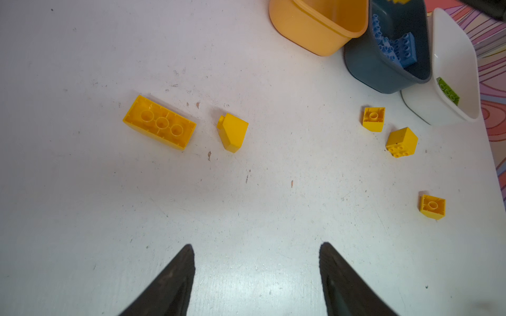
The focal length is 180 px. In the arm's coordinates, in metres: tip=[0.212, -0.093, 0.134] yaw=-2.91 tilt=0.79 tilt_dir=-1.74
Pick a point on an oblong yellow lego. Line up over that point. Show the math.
Oblong yellow lego: pixel (159, 122)
Where the gripper would land: (213, 227)
Error right in the picture: about -0.066 m
Error up in the picture: about 0.106 m
Picture right, in the arm's axes = (cos(yaw), sin(yaw)) = (cos(-2.91), sin(-2.91)) = (-0.973, -0.230)
Picture up, in the arm's axes = (-sin(yaw), cos(yaw)) = (0.230, -0.973)
Move = error right * picture right + error up * picture up = -0.066 * (-0.973, -0.230) + 0.106 * (0.230, -0.973) = (0.089, -0.088) m
New position = tip + move = (0.212, -0.093) + (0.089, -0.088) = (0.301, -0.181) m
Length of the move = sqrt(0.089^2 + (-0.088)^2) = 0.125 m
Lined up before the move (within 0.02 m)? 0.125 >= 0.02, so no
